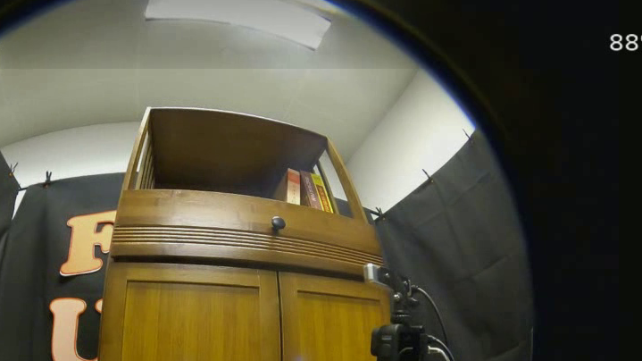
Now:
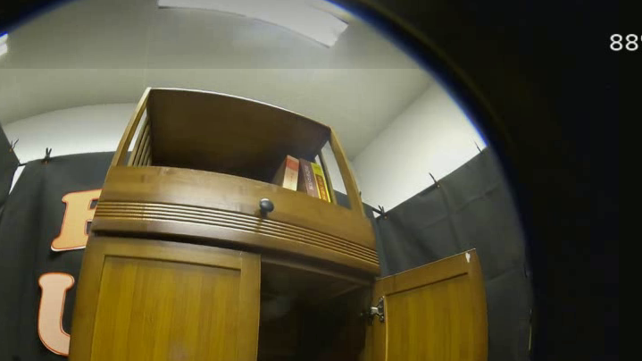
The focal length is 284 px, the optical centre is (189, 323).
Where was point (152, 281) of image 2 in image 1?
[175, 304]
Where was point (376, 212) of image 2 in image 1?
[374, 214]
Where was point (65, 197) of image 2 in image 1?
[70, 221]
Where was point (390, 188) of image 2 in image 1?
[386, 187]
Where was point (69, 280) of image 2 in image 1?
[80, 304]
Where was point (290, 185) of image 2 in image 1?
[293, 198]
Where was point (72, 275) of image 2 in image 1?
[84, 300]
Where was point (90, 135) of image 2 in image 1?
[89, 157]
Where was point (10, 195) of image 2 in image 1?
[13, 220]
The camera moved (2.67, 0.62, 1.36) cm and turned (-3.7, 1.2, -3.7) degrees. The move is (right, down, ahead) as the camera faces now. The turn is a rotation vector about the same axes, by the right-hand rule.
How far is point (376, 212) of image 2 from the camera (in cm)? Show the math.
In image 1: (374, 214)
Lens distortion: too large to triangulate
Depth by eye ≈ 133.6 cm
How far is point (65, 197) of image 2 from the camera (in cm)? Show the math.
In image 1: (70, 221)
Lens distortion: too large to triangulate
Depth by eye ≈ 101.8 cm
